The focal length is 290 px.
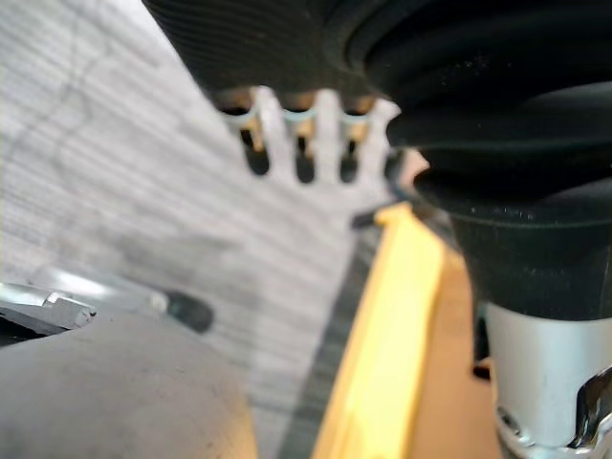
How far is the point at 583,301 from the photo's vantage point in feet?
0.18

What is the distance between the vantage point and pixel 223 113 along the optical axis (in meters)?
0.11

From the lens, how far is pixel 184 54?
72 millimetres

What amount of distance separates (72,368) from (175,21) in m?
0.11

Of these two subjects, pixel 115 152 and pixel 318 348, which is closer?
pixel 115 152

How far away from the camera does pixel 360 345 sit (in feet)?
1.75

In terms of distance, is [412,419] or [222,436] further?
[412,419]

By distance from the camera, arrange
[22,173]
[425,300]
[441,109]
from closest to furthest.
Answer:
[441,109] → [22,173] → [425,300]

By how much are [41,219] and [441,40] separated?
23.37 inches

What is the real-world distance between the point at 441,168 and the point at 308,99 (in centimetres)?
5.7

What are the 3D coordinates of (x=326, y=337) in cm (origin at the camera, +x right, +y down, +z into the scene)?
(2.8, 24.5, 71.0)

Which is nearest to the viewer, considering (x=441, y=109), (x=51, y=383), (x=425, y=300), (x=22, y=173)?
(x=441, y=109)

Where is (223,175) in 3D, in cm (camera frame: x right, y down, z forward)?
(-19.6, -13.3, 61.6)

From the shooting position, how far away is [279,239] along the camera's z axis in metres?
0.67

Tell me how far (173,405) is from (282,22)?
122 mm

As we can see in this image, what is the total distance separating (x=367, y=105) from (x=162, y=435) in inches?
5.63

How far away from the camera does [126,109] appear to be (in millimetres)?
526

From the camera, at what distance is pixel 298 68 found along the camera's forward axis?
0.07 m

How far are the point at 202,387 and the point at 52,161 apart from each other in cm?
53.2

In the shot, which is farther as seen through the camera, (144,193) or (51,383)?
(144,193)

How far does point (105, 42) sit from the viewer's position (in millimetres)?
522

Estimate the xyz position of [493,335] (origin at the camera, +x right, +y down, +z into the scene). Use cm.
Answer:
(4.0, 2.2, 6.6)

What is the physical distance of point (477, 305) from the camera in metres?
0.07
